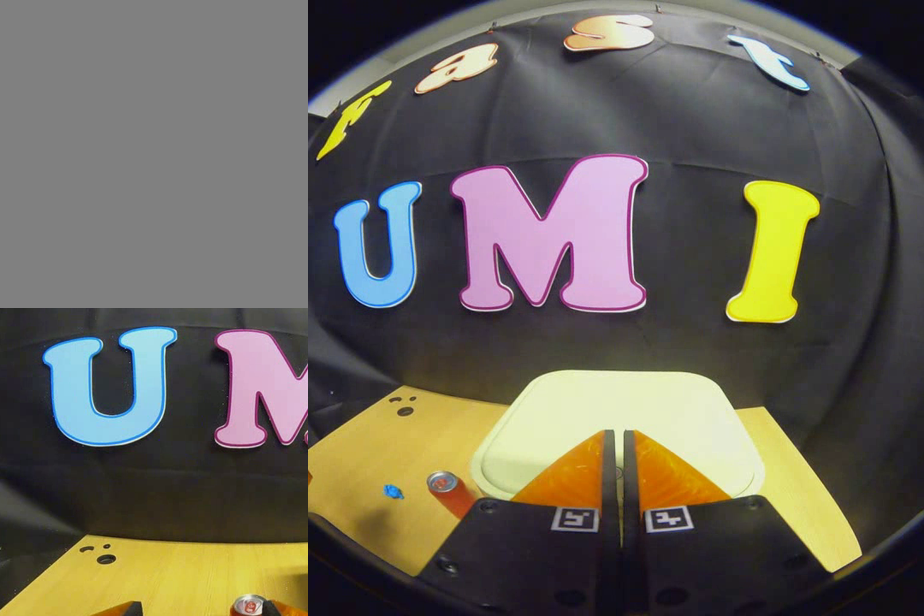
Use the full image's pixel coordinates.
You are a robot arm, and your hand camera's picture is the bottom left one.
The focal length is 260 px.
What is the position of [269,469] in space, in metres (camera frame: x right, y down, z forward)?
(0.266, 0.014, 0.547)

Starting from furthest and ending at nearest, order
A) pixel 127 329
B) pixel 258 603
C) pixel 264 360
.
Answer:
pixel 127 329 > pixel 264 360 > pixel 258 603

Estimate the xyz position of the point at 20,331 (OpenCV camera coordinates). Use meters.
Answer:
(-0.418, -0.449, 0.591)

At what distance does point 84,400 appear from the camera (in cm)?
59.6

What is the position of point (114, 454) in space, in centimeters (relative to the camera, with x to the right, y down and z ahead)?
(-9.9, -2.1, 62.3)

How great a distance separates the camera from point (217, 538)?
2.099ft

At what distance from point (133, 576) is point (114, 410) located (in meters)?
0.45

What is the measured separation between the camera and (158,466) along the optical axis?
608mm

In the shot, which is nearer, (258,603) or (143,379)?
(258,603)

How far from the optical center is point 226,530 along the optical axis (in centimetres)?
62.7

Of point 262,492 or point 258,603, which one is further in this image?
point 262,492

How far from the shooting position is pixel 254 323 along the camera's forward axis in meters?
0.47

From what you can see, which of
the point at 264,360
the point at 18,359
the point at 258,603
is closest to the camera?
the point at 258,603

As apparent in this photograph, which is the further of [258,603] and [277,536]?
[277,536]

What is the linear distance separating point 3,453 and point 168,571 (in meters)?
0.61

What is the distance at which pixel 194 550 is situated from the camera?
0.65m

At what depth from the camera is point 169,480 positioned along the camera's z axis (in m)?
0.61

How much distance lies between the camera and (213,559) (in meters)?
0.59

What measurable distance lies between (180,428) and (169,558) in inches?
14.82

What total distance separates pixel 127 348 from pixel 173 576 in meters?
0.62

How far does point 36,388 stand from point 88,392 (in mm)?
165

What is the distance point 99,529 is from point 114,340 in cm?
58.8

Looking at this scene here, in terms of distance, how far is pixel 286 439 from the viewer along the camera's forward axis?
1.685 feet
